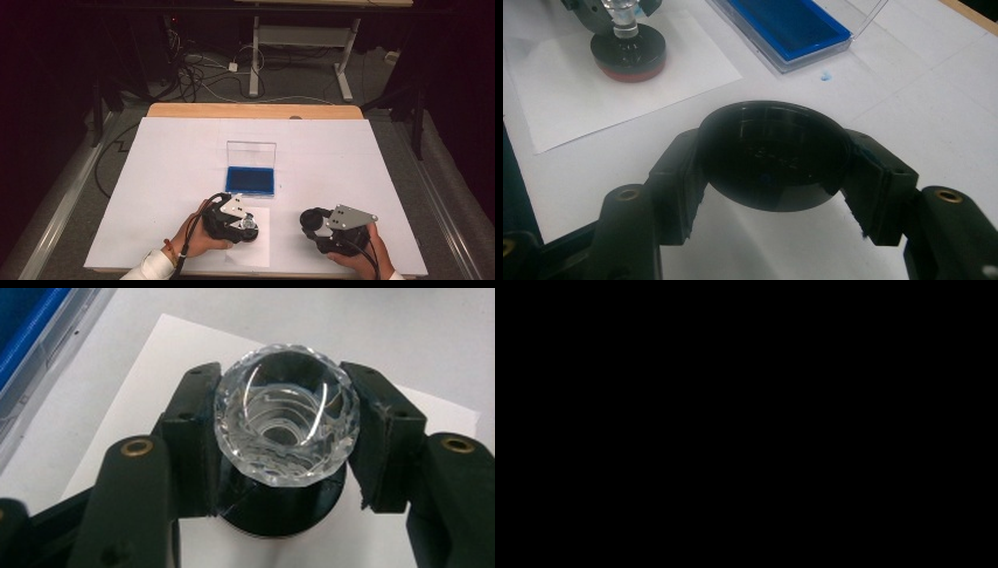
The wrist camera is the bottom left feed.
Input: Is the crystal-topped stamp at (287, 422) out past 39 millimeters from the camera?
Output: Yes.
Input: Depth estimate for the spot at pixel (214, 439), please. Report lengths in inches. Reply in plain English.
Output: From the viewpoint of this photo, the spot at pixel (214, 439) is 3.4 inches away.
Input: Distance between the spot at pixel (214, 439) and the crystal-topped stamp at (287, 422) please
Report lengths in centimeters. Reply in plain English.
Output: The direct distance between the spot at pixel (214, 439) and the crystal-topped stamp at (287, 422) works out to 1.9 centimeters.
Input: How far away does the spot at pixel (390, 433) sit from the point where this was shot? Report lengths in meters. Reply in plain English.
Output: From the lens, the spot at pixel (390, 433) is about 0.075 meters away.
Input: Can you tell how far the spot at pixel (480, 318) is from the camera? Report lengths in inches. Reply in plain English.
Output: Looking through the camera, the spot at pixel (480, 318) is about 6.5 inches away.
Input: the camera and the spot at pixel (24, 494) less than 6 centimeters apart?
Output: No.
